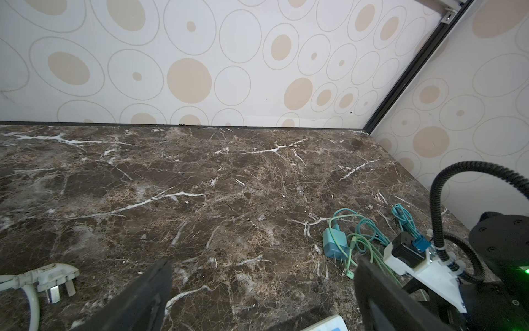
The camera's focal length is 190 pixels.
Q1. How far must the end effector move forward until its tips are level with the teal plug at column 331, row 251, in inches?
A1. I'd say 6.9 inches.

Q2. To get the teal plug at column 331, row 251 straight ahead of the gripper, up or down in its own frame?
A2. The gripper should go down.

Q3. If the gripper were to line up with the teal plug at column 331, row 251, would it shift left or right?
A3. The teal plug at column 331, row 251? right.

